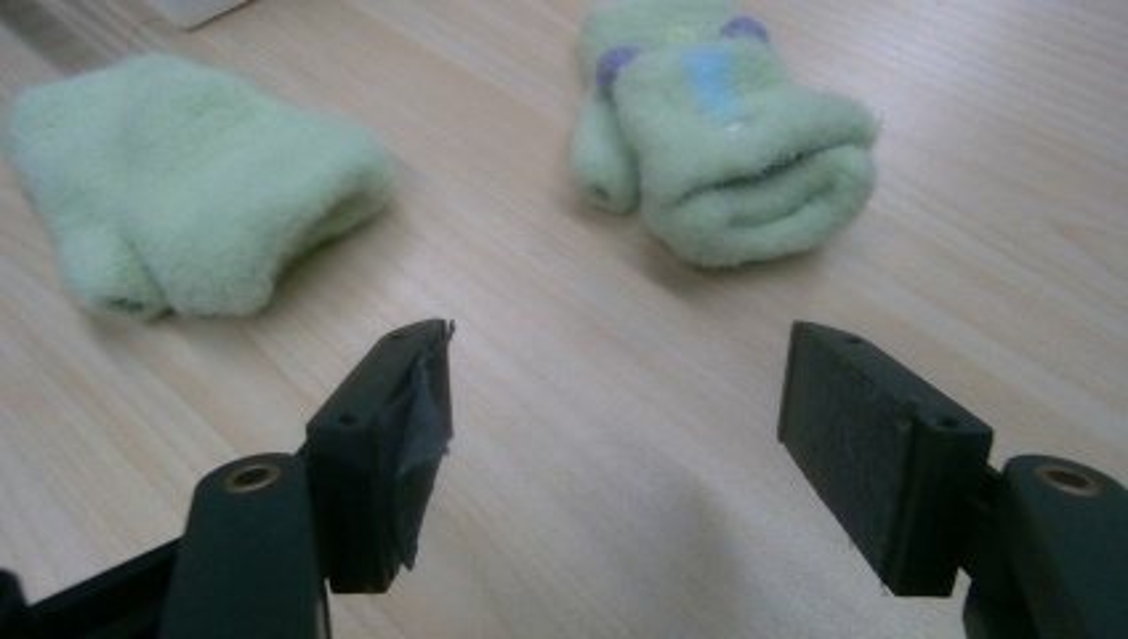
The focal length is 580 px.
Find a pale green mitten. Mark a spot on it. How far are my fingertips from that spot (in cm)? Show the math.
Where the fingertips would meet: at (608, 364), depth ≈ 11.2 cm
Pale green mitten: at (719, 147), depth ≈ 15.3 cm
Forward = object depth − fingertip depth = 15.3 − 11.2 = 4.1 cm
Right of the fingertips ≈ 3.3 cm
Down from the fingertips ≈ -5.4 cm
Straight-line distance = √(forward² + right² + down²) = √(4.1² + 3.3² + (-5.4)²) = 7.5 cm
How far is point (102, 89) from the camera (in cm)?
17.7
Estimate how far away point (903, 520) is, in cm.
6.9
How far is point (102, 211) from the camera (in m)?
0.15
